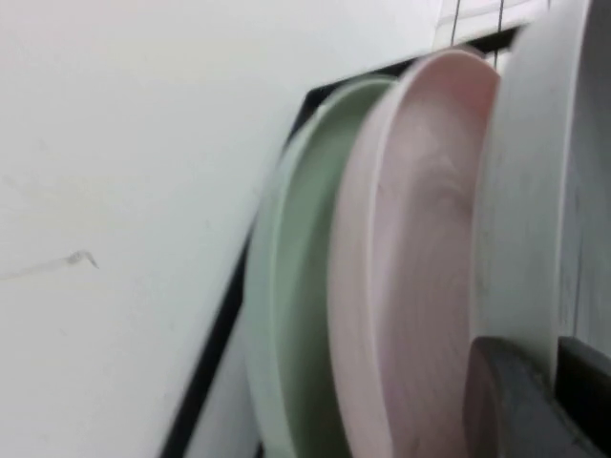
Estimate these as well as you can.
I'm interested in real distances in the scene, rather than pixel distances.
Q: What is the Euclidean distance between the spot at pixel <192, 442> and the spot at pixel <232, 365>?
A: 4.0cm.
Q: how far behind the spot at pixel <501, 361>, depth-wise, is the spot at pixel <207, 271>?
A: 17.6cm.
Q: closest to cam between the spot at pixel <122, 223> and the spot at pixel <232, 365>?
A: The spot at pixel <122, 223>.
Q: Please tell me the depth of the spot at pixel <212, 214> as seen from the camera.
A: 28.4cm.
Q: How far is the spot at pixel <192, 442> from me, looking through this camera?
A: 26.1cm.
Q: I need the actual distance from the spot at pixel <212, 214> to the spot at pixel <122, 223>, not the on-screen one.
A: 5.1cm.
